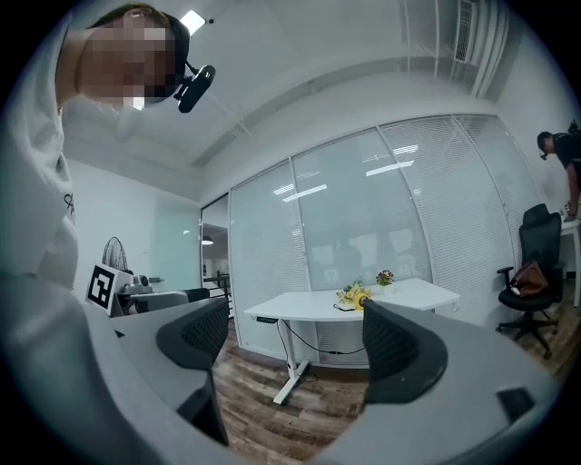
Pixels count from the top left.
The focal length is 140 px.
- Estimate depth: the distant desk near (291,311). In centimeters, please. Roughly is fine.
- 74 cm.
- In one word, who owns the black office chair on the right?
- Unknown
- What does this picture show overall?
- A fisheye view of an office with glass partitions, a white desk holding a few colourful items, a black office chair, and two people at the sides, with dark gripper fingers in the foreground.
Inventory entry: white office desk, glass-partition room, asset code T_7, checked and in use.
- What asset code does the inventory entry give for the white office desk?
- The asset code given for the desk is T_7.
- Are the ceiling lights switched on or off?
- Switched on
